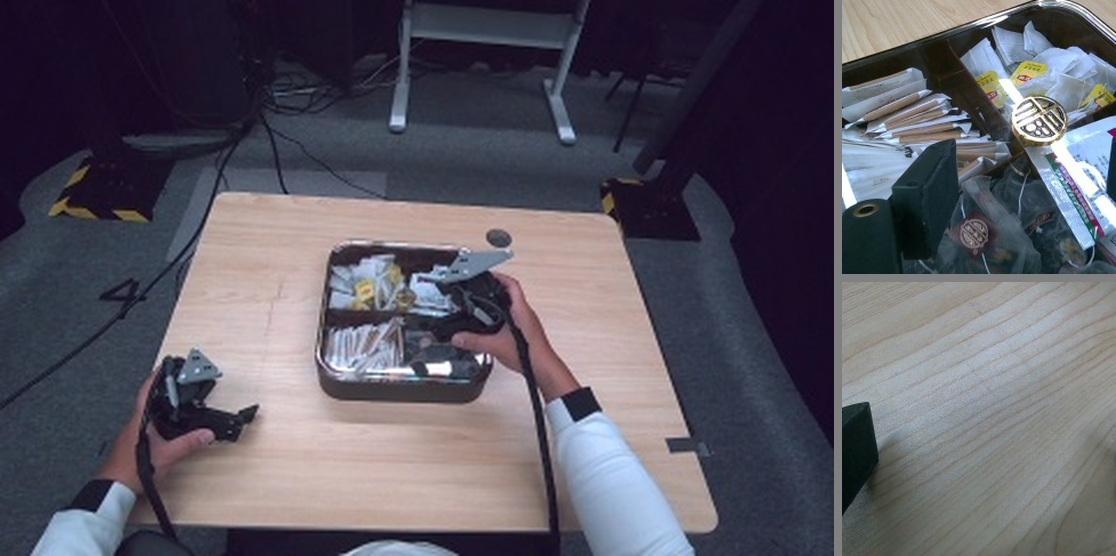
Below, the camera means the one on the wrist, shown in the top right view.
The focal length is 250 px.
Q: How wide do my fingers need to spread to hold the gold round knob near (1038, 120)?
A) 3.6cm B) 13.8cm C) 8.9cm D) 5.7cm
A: A) 3.6cm
